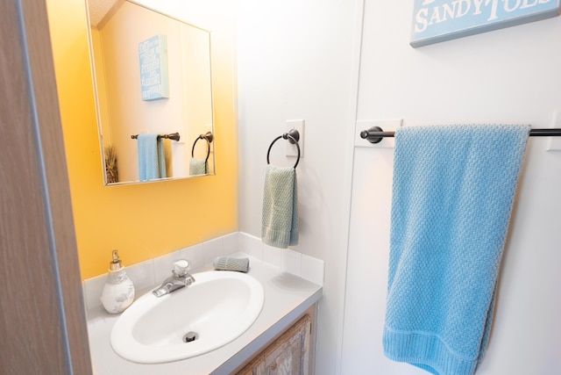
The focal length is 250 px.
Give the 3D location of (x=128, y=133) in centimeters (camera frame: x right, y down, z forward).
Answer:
(-53, -19, 87)

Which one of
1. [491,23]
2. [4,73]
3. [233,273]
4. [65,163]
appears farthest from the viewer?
[233,273]

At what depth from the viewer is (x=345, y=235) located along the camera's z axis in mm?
882

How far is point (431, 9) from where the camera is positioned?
0.64m

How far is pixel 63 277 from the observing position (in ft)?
0.96

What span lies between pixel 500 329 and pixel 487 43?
699 millimetres

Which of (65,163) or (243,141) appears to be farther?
(243,141)

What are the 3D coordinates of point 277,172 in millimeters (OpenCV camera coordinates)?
(-12, -56, 942)

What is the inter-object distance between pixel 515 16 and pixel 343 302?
0.92m

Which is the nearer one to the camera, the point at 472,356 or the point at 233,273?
the point at 472,356

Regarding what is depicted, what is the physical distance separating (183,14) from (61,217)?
100cm

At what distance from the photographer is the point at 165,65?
3.05 ft

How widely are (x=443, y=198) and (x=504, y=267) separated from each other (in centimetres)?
22

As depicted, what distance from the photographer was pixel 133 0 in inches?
33.0

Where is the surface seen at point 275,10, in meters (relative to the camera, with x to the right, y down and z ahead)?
(-0.02, -0.70, 0.99)

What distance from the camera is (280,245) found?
940mm

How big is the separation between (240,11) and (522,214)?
1.25m

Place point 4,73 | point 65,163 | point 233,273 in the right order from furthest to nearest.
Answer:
point 233,273 > point 65,163 > point 4,73

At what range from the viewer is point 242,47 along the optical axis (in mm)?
1136

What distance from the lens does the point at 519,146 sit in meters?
0.51

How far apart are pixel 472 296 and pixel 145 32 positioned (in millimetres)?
1246

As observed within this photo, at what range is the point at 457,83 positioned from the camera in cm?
64
